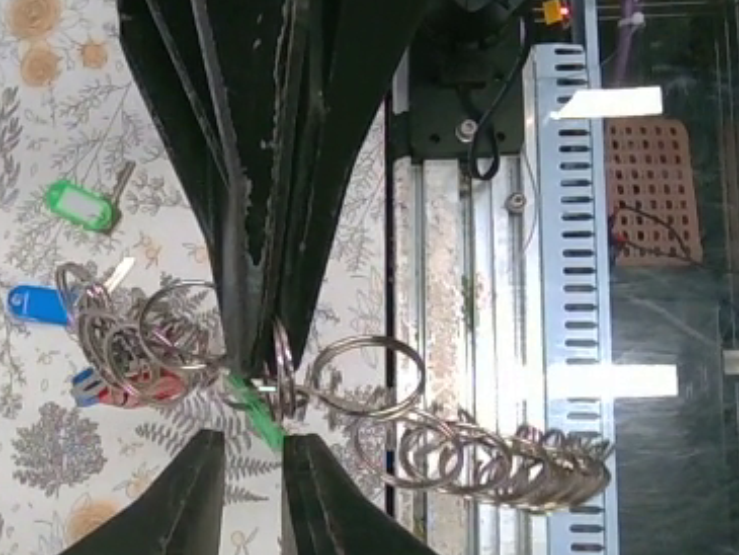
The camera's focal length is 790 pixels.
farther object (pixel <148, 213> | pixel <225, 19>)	Pixel <148, 213>
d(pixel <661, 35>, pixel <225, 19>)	487 millimetres
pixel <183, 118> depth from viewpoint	155 millimetres
